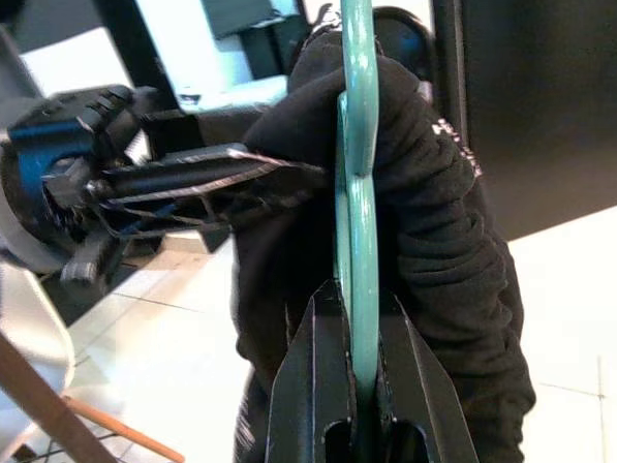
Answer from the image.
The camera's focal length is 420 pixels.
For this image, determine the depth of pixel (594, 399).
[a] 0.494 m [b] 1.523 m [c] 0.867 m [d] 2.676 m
[c]
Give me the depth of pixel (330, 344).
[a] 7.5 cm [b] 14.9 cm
[a]
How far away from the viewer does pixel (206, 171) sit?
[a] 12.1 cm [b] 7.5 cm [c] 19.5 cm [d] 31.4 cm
[a]
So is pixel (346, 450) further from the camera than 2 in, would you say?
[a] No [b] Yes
[b]
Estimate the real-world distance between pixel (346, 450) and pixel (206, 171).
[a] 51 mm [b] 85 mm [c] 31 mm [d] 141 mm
[b]
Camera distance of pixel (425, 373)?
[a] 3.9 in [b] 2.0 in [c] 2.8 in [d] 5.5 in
[c]
